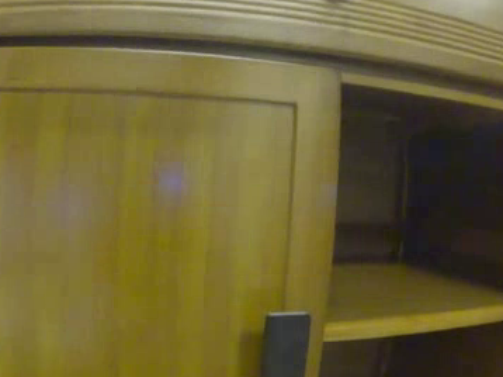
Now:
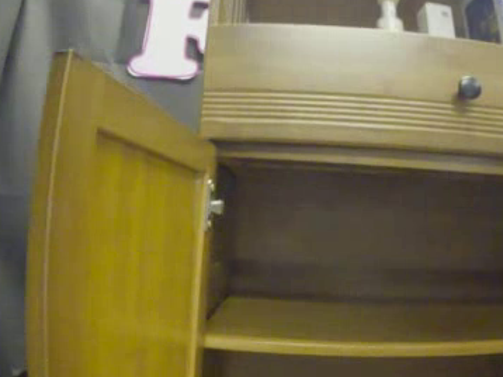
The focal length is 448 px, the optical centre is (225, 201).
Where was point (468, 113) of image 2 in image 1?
[344, 4]
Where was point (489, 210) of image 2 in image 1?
[362, 154]
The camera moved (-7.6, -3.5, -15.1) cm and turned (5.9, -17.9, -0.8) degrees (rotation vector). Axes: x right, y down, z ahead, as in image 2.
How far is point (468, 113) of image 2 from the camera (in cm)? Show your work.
Match in image 1: (344, 4)
Lens distortion: too large to triangulate
Estimated depth ≈ 45.4 cm
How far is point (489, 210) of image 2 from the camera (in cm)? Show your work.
Match in image 1: (362, 154)
Lens distortion: too large to triangulate
Estimated depth ≈ 79.9 cm
